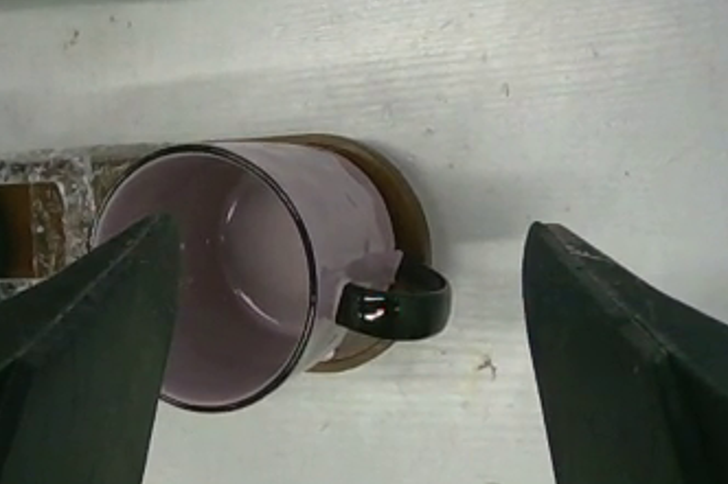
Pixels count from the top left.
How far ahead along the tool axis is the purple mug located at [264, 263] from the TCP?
about 10.4 cm

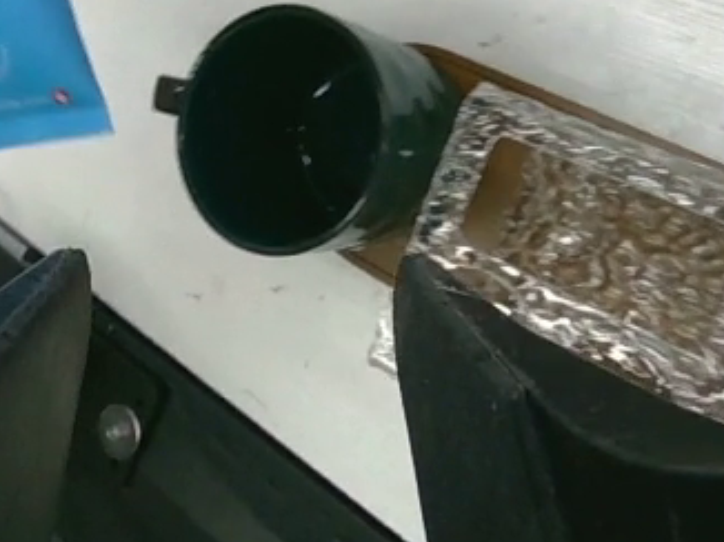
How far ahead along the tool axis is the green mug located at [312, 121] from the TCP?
about 18.2 cm

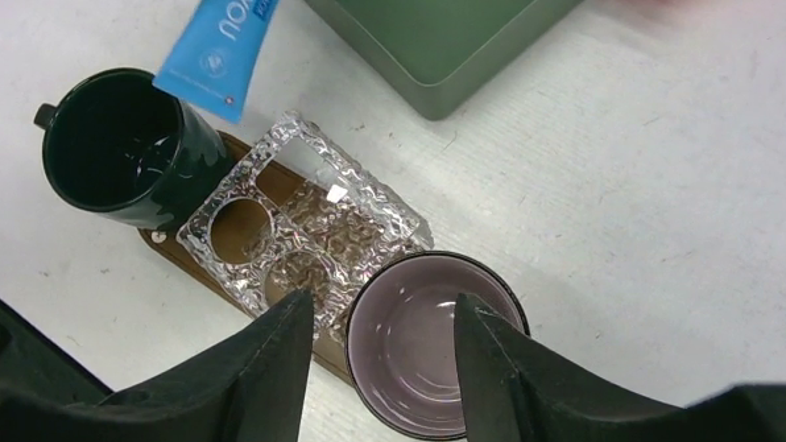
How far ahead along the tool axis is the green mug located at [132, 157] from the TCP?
about 19.9 cm

